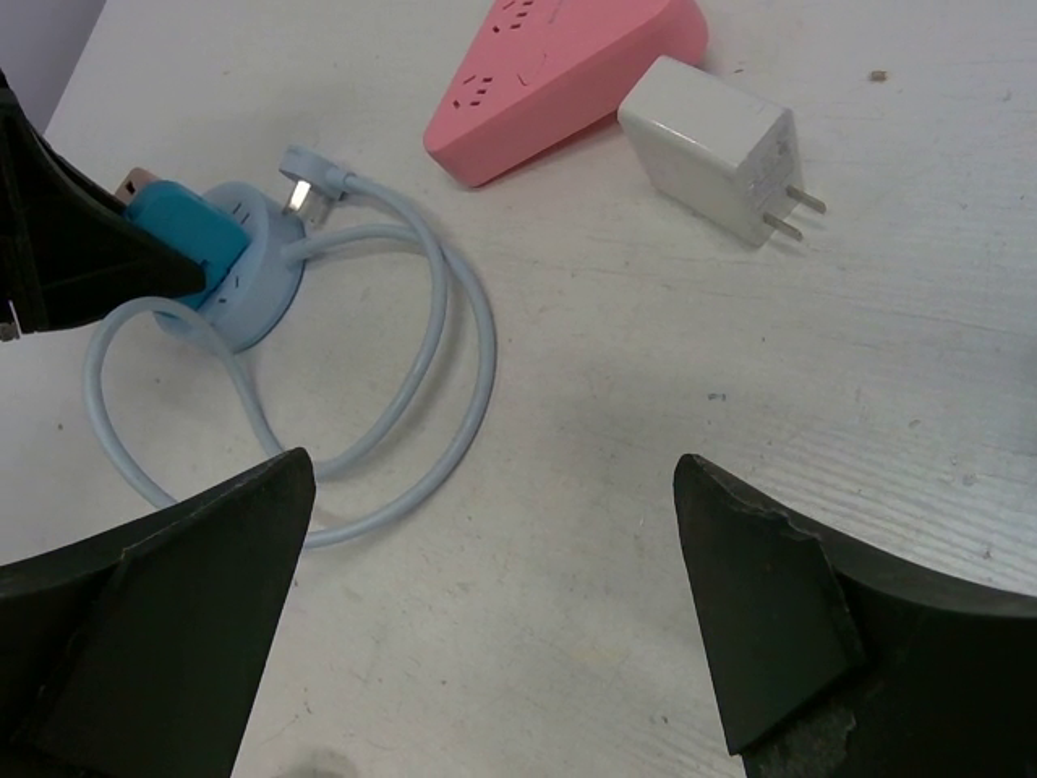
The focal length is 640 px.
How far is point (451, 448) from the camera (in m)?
0.287
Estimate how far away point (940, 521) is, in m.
0.197
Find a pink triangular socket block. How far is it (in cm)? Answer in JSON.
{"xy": [553, 65], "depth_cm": 26.8}
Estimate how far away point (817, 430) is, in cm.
22.1
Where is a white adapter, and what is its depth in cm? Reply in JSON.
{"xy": [715, 146], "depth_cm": 20.8}
